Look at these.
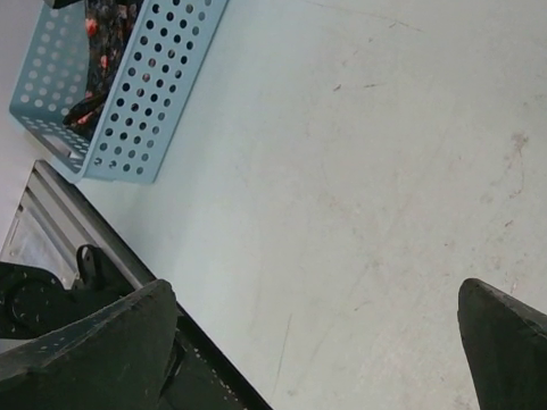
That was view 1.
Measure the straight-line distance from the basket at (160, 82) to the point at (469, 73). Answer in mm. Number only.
292
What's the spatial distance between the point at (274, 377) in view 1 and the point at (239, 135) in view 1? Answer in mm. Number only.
218
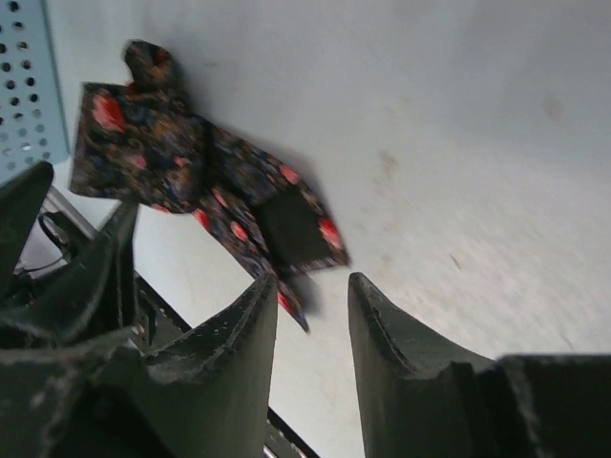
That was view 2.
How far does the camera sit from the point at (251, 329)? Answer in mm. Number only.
91
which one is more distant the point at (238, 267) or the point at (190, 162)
point at (238, 267)
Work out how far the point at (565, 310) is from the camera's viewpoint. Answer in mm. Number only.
166
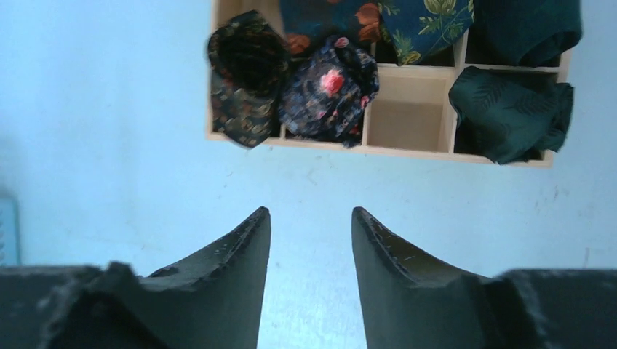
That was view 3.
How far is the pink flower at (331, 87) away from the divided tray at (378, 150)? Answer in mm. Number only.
76
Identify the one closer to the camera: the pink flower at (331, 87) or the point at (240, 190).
pink flower at (331, 87)
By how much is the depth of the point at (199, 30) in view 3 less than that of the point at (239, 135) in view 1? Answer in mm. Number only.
106
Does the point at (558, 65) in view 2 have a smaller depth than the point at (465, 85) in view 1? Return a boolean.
true
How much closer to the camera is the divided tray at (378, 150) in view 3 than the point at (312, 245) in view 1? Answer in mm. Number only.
102
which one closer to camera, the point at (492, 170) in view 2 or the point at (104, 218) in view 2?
point at (492, 170) in view 2
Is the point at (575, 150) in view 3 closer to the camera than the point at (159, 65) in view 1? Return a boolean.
true
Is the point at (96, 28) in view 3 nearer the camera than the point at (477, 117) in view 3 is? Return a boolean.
false
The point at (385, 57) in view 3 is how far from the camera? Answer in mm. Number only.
293
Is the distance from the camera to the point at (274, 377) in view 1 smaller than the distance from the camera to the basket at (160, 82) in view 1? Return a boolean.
true
